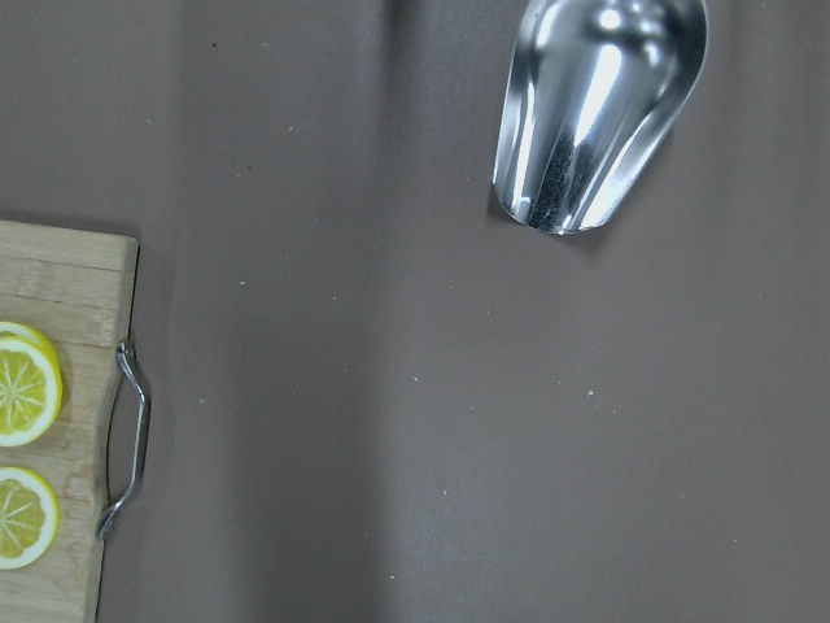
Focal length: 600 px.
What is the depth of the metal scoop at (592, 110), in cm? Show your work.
Physical size ≈ 9.2 cm
Edges: (505, 95), (672, 125)
Apparent size = √((672 - 505)² + (125 - 95)²) = 170 px
Depth = focal length × physical size / apparent size = 600 × 9.2 / 170 = 32.5 cm
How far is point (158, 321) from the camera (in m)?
0.361
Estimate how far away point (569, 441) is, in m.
0.355
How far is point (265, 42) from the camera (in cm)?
35.7
